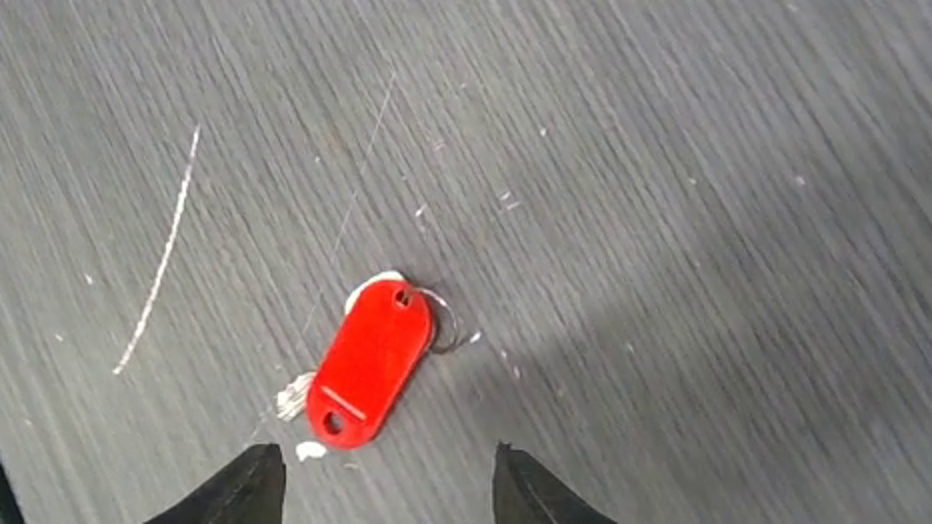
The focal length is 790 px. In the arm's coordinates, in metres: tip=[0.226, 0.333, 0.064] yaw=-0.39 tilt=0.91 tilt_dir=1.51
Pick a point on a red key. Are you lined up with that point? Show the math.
Red key: pixel (379, 347)
Where the gripper would land if lowered vertically: (468, 437)
Gap right in the image: about -0.021 m
Gap up in the image: about 0.023 m
Image right, in the arm's axes = (cos(yaw), sin(yaw)) = (cos(-0.39), sin(-0.39)) = (0.925, -0.380)
Image up, in the arm's axes = (-sin(yaw), cos(yaw)) = (0.380, 0.925)
Move = gap right * image right + gap up * image up = -0.021 * (0.925, -0.380) + 0.023 * (0.380, 0.925) = (-0.011, 0.029) m
Goal = tip + move = (0.226, 0.333) + (-0.011, 0.029) = (0.215, 0.362) m
Distance to move = sqrt((-0.011)^2 + 0.029^2) = 0.031 m
Lined up (within 0.02 m)? 0.031 >= 0.02, so no
